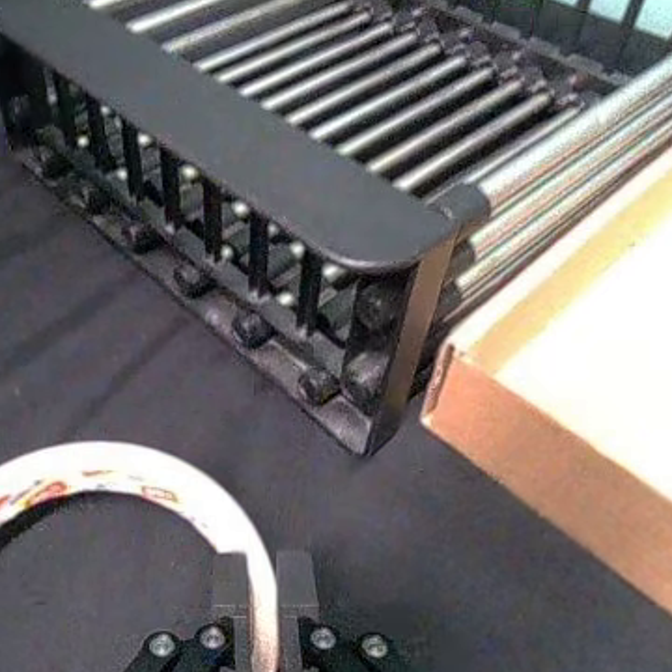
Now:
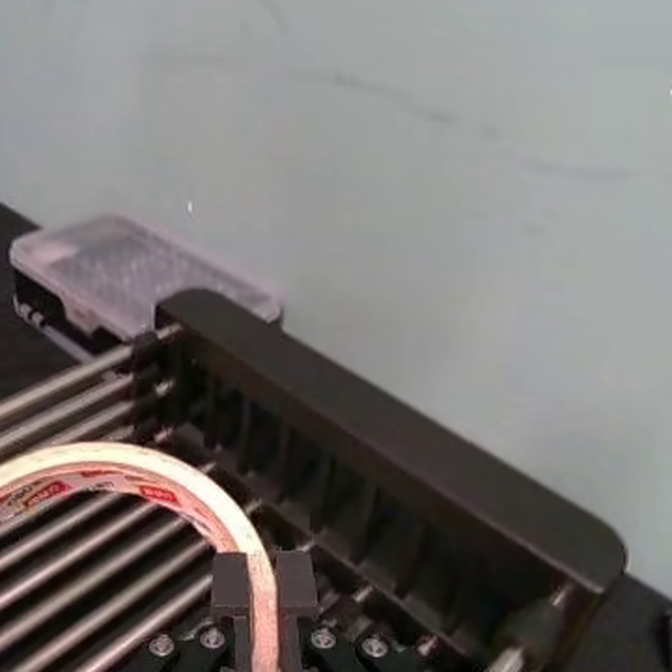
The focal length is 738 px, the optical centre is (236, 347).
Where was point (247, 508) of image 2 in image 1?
[458, 35]
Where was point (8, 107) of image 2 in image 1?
out of view
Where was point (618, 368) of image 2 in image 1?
out of view
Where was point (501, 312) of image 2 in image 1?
out of view
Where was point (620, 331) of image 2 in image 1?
out of view
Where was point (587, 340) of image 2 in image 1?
out of view
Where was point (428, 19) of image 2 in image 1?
out of view
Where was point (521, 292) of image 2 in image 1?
out of view
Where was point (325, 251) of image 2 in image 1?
out of view
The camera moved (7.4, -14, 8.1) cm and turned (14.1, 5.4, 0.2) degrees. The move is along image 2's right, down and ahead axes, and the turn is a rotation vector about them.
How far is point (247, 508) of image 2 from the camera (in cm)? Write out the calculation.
Match in image 1: (458, 35)
Lens distortion: small
With the camera's turn undone = (458, 35) rotated by (-14.1, -5.4, -0.2) degrees = (371, 236)
Parallax in y = 236 - 508 = -272 px
Pixels from centre = 236 - 347 = -111 px
Depth = (focal length * move down - pixels from centre * move ahead) / parallax = (738 * (-14) - (-111) * 8.1) / (-272) = (-10332 - (-899.1)) / (-272) = -9432.9 / (-272) = 34.7 cm
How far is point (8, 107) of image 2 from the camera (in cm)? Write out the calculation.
Match in image 1: out of view, so can't triangulate
Estimated depth: about 57.8 cm
